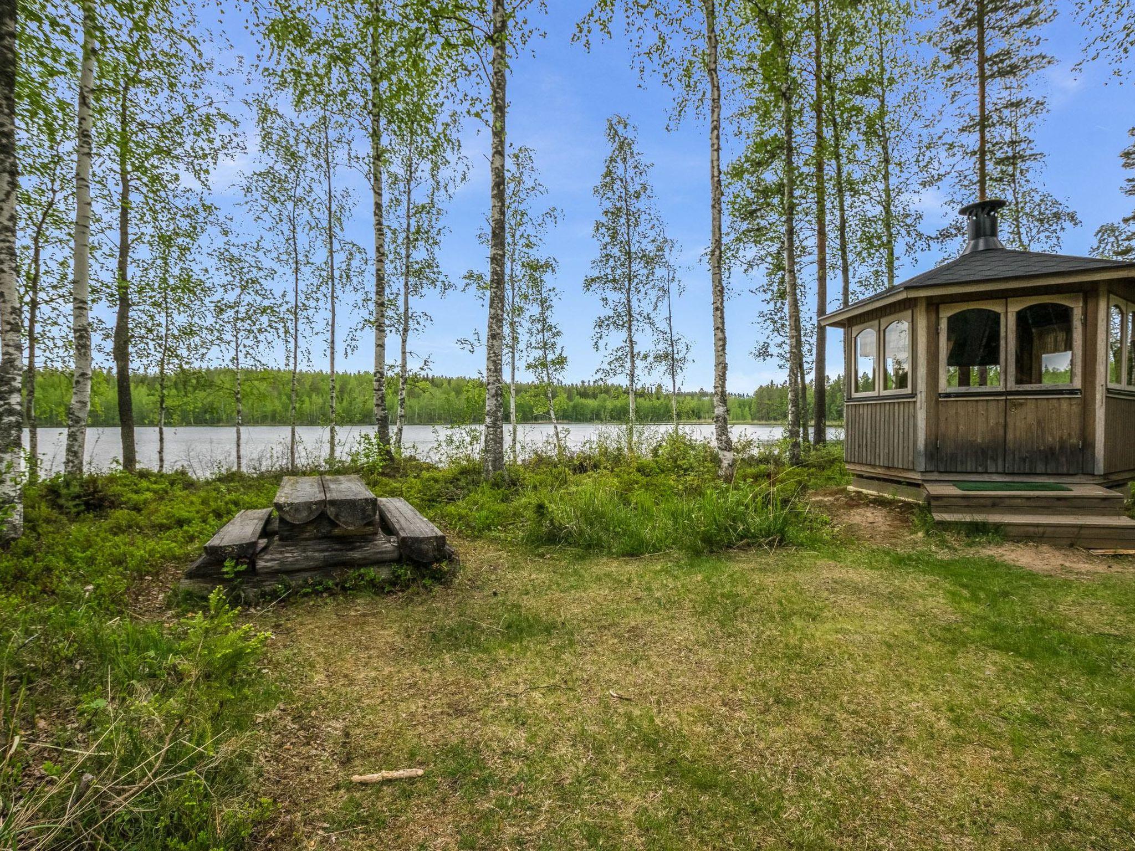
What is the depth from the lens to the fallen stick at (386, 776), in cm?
192.0
